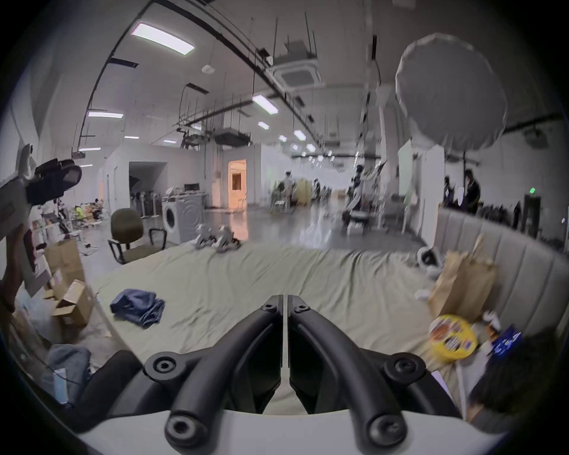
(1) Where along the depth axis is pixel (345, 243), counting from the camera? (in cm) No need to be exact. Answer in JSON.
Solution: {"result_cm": 293}
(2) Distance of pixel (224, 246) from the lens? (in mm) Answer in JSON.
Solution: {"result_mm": 1208}
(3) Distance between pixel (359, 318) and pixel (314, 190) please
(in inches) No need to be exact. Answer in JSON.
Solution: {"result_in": 277}
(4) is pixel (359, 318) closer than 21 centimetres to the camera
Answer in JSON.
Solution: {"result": false}
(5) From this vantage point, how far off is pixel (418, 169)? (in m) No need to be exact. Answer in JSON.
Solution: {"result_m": 2.99}
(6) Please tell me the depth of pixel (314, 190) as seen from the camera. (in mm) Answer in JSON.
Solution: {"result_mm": 7193}
